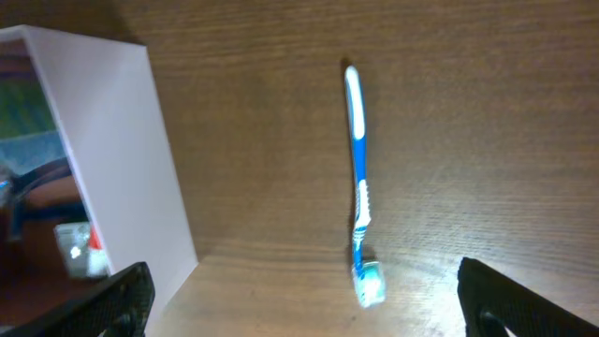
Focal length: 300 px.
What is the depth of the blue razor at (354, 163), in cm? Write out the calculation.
Real size: about 18.6 cm
Edge pixels: (344, 72), (371, 304)
Size in pixels = sqrt((371 - 344)^2 + (304 - 72)^2) = 234 px
Distance = focal length * real size / size in pixels = 300 * 18.6 / 234 = 23.8 cm
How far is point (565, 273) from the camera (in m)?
0.235
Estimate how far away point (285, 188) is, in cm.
24.9
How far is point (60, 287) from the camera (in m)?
0.268
